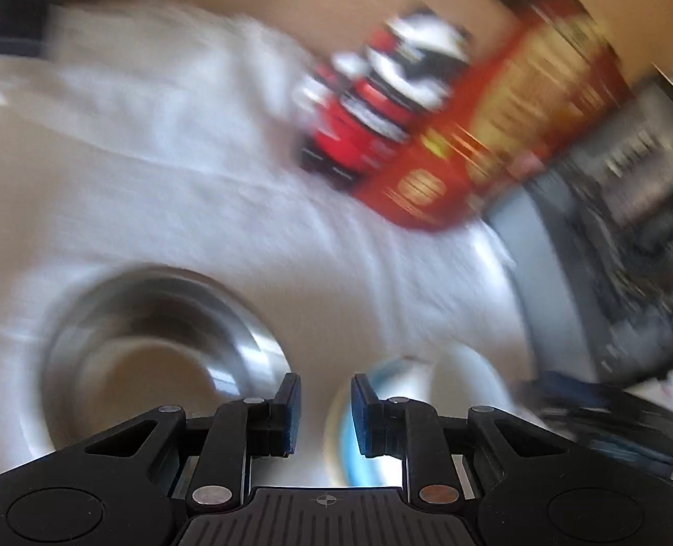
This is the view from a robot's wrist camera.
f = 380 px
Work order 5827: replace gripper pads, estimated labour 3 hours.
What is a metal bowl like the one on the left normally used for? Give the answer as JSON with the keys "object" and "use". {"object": "metal bowl", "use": "holding or mixing food"}
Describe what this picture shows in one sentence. A black gripper reaches over a pale cloth with a shiny metal bowl, a white and blue rounded item, a red package and a red, black and white figure on it, with grey and dark items at the right.
Is the steel bowl at <159, 352> more in the foreground than the point at <633, 239>? Yes
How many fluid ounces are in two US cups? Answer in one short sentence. Two US cups hold 16 US fluid ounces.
Estimate how far from the lens the surface at <78, 163> is. Spell it out. Eleven inches
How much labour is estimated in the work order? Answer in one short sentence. The estimated labour is 3 hours.
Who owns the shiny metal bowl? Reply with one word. Unknown
distance camera the white cloth at <170, 183>
Spell it out. Fourteen inches
